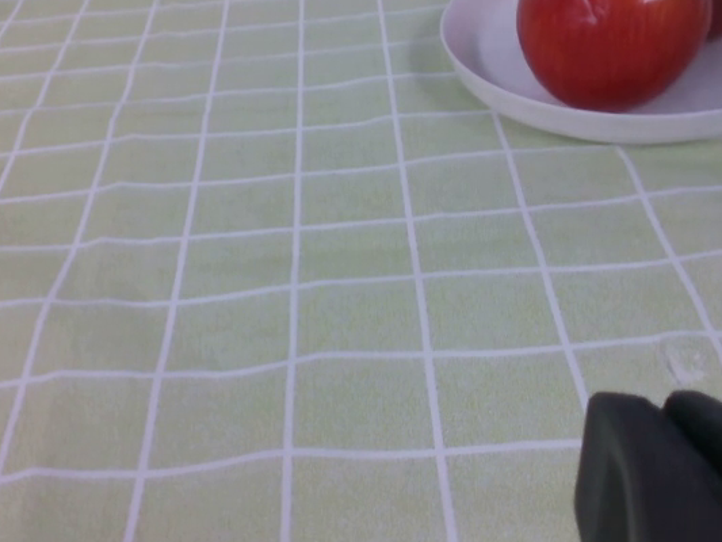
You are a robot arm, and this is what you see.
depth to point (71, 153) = 394 millimeters
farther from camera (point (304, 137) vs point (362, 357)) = point (304, 137)
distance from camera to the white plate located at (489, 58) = 425 millimeters
